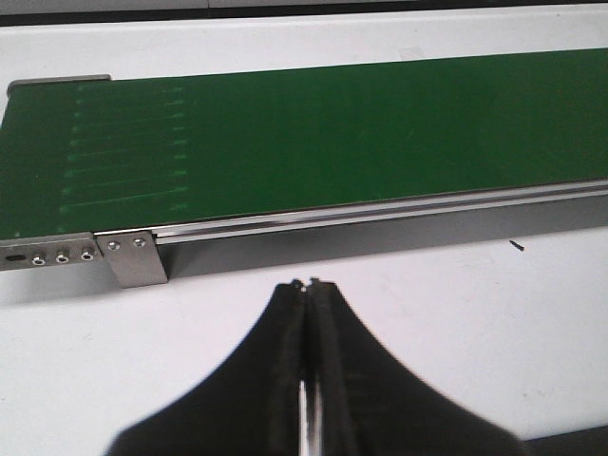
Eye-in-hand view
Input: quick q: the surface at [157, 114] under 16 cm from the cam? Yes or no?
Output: No
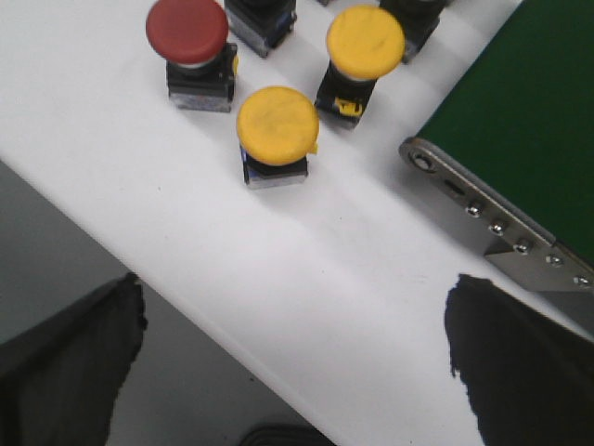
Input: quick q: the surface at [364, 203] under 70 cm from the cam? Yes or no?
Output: Yes
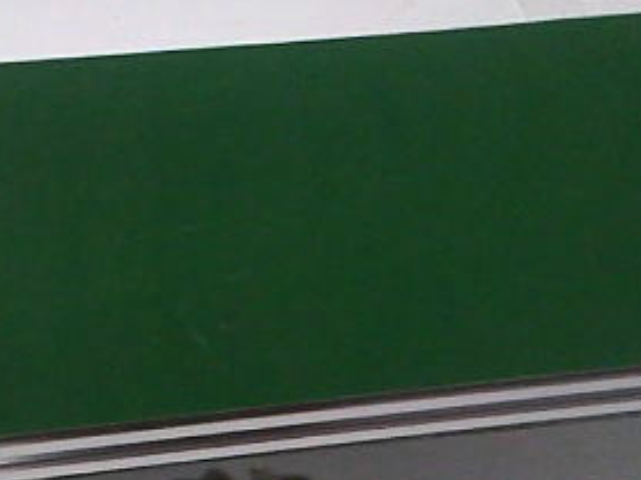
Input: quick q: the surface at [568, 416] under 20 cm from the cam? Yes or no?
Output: No
